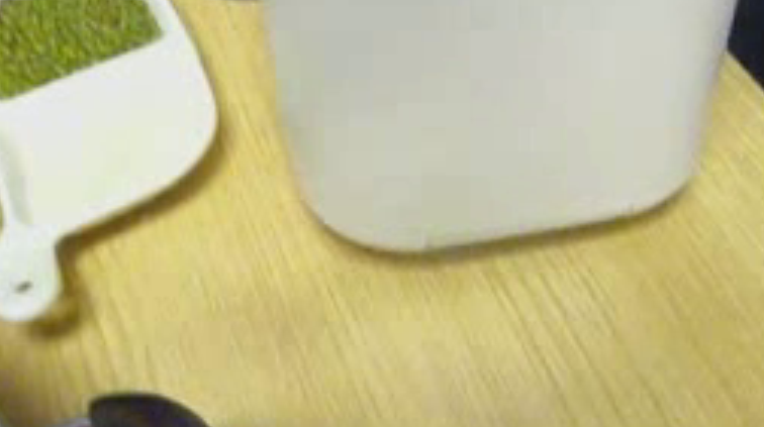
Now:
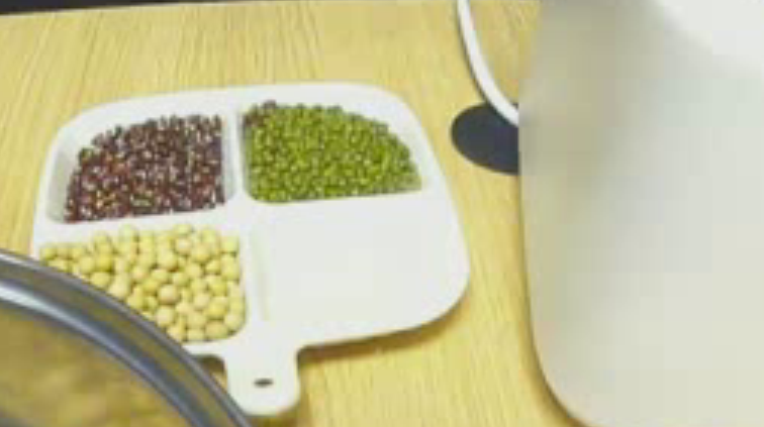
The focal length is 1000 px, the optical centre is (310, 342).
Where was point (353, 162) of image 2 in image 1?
[90, 31]
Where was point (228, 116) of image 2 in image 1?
out of view
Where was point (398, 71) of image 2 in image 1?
out of view
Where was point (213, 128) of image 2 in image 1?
out of view
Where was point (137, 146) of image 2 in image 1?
out of view
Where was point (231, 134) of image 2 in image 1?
out of view
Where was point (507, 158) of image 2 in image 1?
out of view
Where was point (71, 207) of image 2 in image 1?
out of view
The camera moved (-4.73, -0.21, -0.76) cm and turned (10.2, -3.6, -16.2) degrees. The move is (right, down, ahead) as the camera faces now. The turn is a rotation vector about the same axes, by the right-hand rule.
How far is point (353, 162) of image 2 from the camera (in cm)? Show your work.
In image 1: (90, 31)
Lens distortion: too large to triangulate
Depth ≈ 40.5 cm
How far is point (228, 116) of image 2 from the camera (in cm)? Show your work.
In image 1: out of view, so can't triangulate
Depth ≈ 43.0 cm
